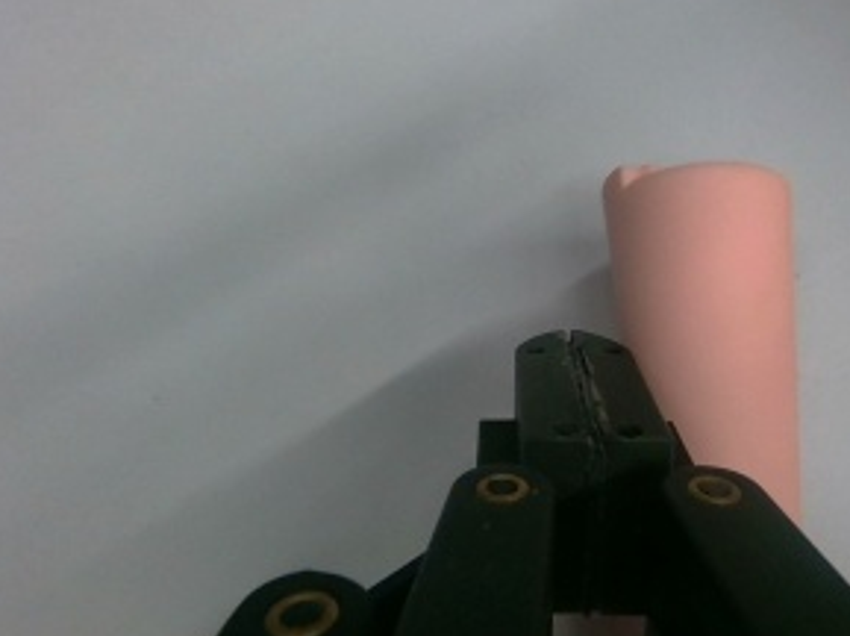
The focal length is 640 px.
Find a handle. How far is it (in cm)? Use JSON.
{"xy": [713, 301], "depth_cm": 9.2}
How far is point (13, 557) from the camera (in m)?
0.112
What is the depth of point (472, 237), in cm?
13.2
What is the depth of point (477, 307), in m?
0.128
